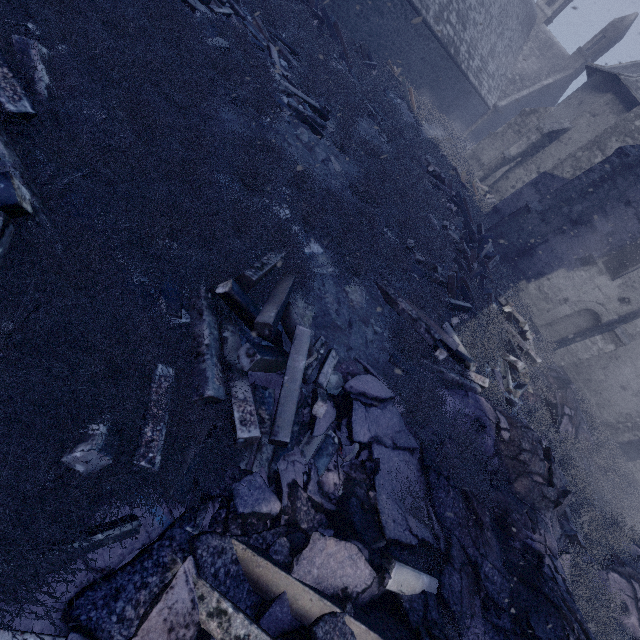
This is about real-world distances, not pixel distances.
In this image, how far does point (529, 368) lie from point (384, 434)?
6.52 m

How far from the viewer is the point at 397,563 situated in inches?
112

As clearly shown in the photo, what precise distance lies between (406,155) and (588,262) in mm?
7896

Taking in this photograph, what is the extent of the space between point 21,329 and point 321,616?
2985 mm

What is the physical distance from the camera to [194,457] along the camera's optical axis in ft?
7.91

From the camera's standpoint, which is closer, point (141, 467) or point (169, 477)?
point (141, 467)

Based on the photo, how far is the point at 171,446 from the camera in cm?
242

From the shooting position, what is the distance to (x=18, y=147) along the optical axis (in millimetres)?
2801

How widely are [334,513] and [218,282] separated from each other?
2588mm

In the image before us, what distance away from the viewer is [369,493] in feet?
11.3

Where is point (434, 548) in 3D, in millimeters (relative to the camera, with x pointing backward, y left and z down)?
(-3334, -1193, 2381)

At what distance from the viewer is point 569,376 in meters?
12.8

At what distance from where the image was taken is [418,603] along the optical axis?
9.55ft

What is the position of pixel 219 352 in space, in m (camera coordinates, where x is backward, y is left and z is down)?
(-2.93, 0.92, 0.30)

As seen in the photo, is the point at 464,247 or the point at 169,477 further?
the point at 464,247

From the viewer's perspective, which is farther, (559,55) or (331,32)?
(559,55)

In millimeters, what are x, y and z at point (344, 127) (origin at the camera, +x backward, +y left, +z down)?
(-7953, -609, -4784)

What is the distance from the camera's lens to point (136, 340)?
2.57m

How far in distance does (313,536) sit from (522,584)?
10.8ft

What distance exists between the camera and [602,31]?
2564 centimetres

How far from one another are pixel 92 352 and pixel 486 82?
103 ft

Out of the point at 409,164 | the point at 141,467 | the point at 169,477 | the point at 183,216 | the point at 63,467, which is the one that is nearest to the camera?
the point at 63,467

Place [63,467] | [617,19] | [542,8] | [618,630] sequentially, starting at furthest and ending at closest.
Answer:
[542,8] > [617,19] > [618,630] > [63,467]
